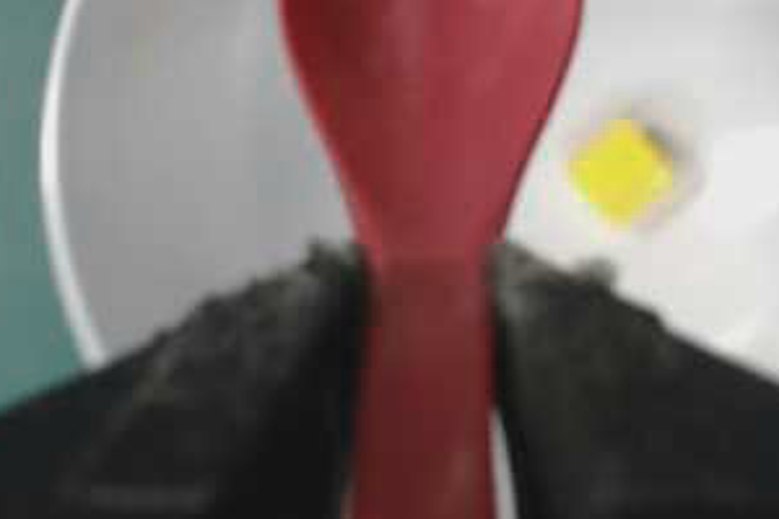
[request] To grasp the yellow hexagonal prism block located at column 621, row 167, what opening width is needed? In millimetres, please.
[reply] around 18 millimetres
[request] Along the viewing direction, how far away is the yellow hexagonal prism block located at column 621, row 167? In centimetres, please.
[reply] around 29.4 centimetres
